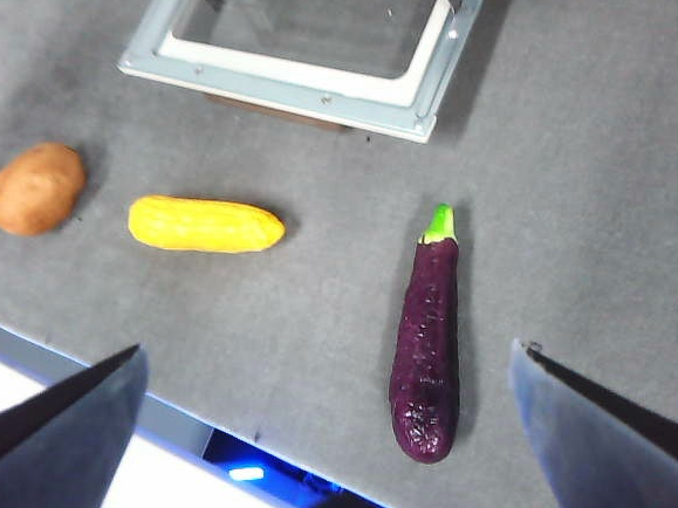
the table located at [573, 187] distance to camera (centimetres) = 37.5
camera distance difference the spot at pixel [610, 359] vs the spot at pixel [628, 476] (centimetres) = 25.1
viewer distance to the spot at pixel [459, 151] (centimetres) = 40.6
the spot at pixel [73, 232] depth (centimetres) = 48.9
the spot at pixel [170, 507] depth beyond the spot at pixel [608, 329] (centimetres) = 5.6
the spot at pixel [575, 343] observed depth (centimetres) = 35.1
